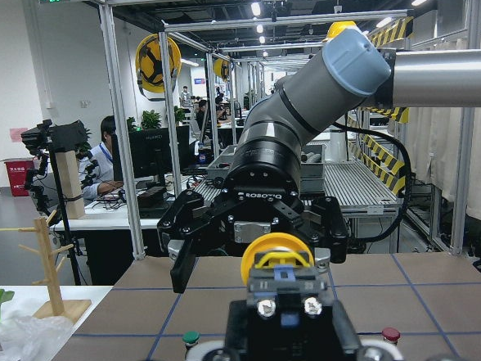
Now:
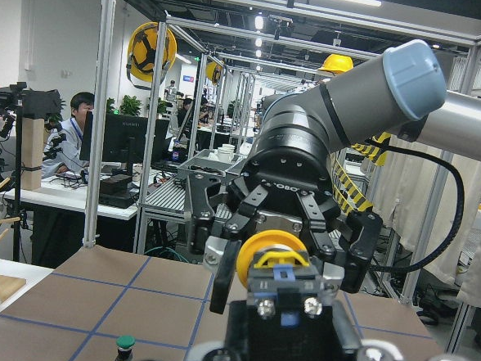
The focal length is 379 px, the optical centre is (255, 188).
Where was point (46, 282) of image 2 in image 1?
[109, 298]
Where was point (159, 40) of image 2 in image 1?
[162, 50]
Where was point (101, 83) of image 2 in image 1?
[117, 105]
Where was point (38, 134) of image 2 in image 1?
[72, 165]
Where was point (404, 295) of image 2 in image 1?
[454, 246]
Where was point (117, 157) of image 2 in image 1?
[148, 171]
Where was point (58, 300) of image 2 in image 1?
[123, 312]
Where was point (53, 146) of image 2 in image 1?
[88, 174]
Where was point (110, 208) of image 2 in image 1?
[152, 220]
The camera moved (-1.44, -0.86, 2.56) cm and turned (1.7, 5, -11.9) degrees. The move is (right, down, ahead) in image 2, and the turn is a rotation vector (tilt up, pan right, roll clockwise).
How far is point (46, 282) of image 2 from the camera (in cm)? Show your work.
In image 1: (109, 298)
Lens distortion: small
Without the rotation = (109, 298) rotated by (-1.7, -5, 11.9) degrees = (46, 277)
Parallax in y = 277 - 282 = -5 px, too small to triangulate
Depth by eye ~ 110.9 cm
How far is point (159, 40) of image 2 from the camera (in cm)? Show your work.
In image 1: (162, 50)
Lens distortion: small
Without the rotation = (162, 50) rotated by (-1.7, -5, 11.9) degrees = (158, 40)
Parallax in x = 158 - 159 = -1 px, too small to triangulate
Depth by eye ~ 174.9 cm
